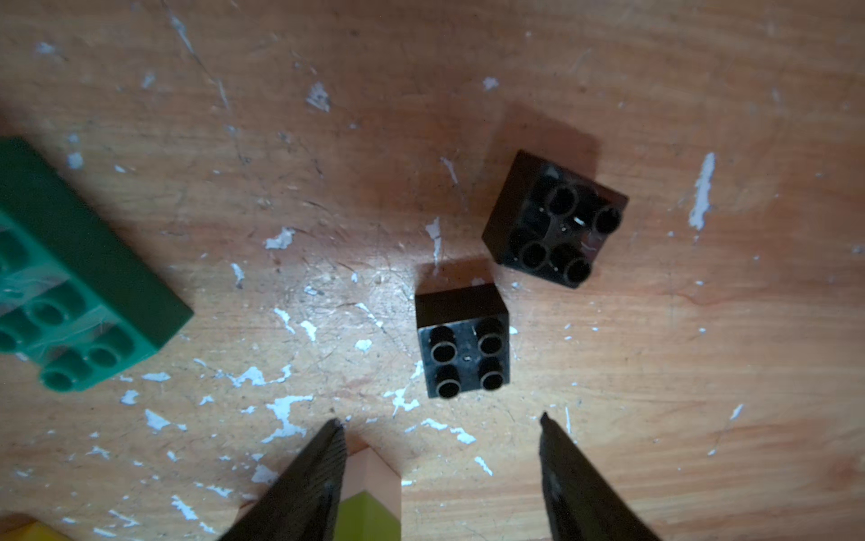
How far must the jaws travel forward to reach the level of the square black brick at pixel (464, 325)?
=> Approx. 2.0 cm
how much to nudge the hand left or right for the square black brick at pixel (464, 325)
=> 0.9 cm right
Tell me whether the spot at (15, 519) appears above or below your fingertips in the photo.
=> Below
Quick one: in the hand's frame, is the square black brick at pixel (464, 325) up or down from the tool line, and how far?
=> 2.4 cm up
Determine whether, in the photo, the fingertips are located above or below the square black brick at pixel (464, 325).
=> Below
